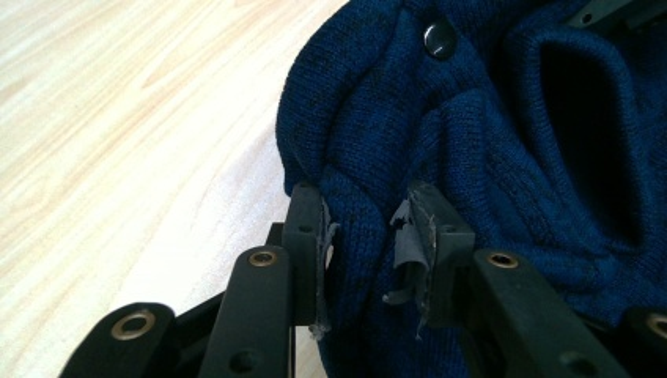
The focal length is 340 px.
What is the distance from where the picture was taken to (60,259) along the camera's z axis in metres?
0.154

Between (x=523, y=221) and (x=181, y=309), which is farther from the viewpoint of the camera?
(x=181, y=309)

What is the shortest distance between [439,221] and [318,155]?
38 millimetres

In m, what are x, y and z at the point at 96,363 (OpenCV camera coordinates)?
(-0.034, 0.025, 0.049)

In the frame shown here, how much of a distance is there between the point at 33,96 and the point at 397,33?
205 millimetres

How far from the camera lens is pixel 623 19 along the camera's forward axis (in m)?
0.099

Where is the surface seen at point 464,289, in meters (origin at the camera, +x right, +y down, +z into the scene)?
(0.028, 0.021, 0.072)

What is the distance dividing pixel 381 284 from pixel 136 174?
0.140 meters

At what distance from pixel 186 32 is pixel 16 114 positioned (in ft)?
0.330

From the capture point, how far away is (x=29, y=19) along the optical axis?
20.7 cm

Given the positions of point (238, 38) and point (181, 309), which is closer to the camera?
point (181, 309)

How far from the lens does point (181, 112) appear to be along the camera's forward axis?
0.181m

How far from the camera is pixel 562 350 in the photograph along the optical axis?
47 millimetres

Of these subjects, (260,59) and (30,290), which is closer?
(30,290)

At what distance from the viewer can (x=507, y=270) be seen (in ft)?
0.215

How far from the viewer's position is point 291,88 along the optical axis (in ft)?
0.303

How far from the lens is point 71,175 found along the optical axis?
0.555ft

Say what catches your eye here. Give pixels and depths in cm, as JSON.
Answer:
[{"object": "dark button", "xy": [439, 38], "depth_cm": 9.9}, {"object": "sweater", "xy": [472, 134], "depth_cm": 9.6}]
